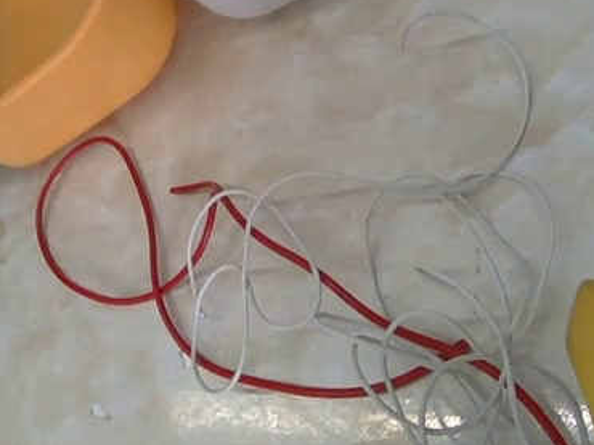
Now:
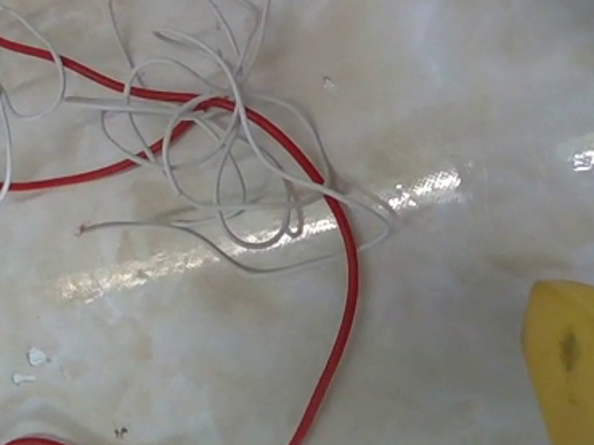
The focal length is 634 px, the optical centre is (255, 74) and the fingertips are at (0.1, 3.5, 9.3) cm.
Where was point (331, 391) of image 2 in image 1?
out of view
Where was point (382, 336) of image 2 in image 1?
out of view
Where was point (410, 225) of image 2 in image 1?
out of view
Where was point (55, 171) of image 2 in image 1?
[276, 371]
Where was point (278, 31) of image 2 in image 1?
[548, 294]
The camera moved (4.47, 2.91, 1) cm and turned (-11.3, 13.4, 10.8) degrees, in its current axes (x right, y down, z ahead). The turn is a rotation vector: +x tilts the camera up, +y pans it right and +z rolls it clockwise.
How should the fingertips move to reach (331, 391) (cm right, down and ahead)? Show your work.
Same point in image 1: out of view, so can't triangulate
Estimated depth ≈ 19.7 cm
Right of the camera = (x - centre x) · depth / focal length = (331 - 255) · 19.7 / 634 = 2.4 cm
Down from the camera = (y - centre y) · depth / focal length = (391 - 74) · 19.7 / 634 = 9.8 cm
From the fingertips = (right, down, depth) - fingertips = (2.4, 9.8, 19.7) - (0.1, 3.5, 9.3) = (2.3, 6.3, 10.4) cm
Would closing now pinch that exact spot? no
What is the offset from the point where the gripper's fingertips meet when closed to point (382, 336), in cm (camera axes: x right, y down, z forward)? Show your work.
Same point in image 1: out of view, so can't triangulate
Estimated depth ≈ 19.4 cm
Right of the camera = (x - centre x) · depth / focal length = (382 - 255) · 19.4 / 634 = 3.9 cm
Down from the camera = (y - centre y) · depth / focal length = (336 - 74) · 19.4 / 634 = 8.0 cm
From the fingertips = (right, down, depth) - fingertips = (3.9, 8.0, 19.4) - (0.1, 3.5, 9.3) = (3.8, 4.5, 10.1) cm
Would closing now pinch that exact spot? no
